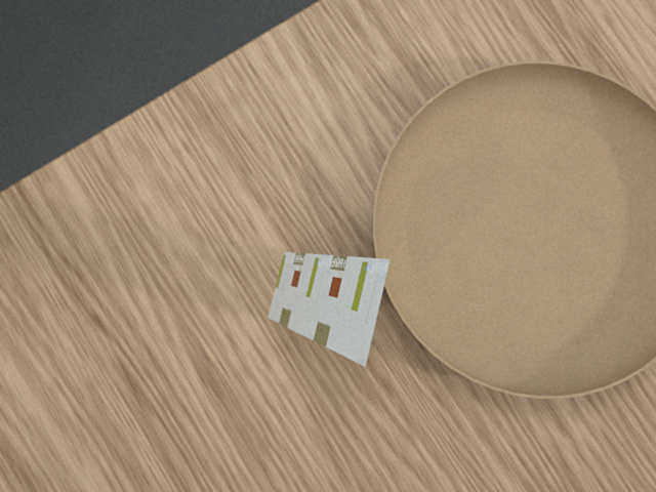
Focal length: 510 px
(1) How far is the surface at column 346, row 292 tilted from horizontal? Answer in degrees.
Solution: 66
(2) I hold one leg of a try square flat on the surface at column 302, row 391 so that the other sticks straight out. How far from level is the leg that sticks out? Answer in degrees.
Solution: 90
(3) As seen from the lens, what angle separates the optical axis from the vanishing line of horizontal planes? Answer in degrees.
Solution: 85
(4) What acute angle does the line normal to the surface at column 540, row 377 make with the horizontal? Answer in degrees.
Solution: 55
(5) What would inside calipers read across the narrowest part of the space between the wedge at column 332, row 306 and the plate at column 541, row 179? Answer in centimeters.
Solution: 0.6
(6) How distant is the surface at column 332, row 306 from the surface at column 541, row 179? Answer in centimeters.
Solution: 17.6
